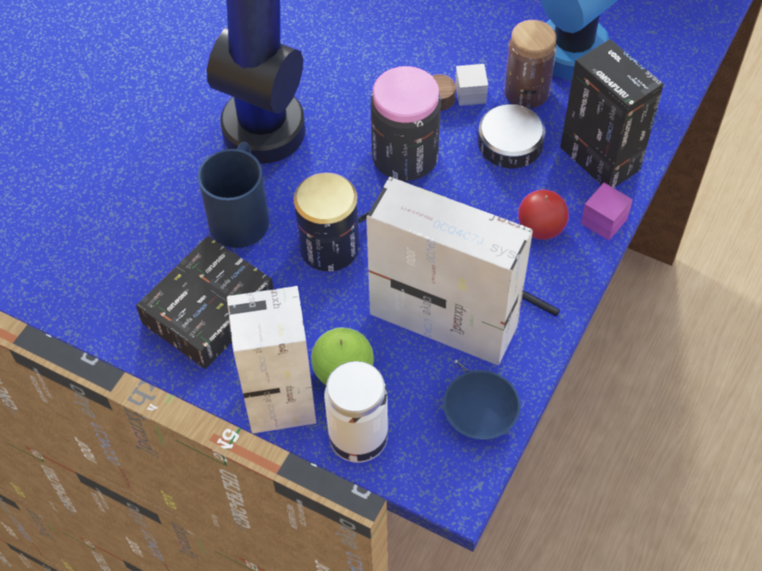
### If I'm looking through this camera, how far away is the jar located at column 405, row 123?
150 centimeters

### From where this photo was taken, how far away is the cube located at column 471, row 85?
163 centimeters

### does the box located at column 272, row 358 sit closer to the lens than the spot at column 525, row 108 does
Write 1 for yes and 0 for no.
1

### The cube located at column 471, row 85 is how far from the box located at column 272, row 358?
55 centimeters

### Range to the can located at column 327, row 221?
143 centimeters

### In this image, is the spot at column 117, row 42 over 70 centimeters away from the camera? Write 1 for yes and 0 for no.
1

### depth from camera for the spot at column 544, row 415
227 centimeters

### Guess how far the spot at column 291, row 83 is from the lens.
154 centimeters

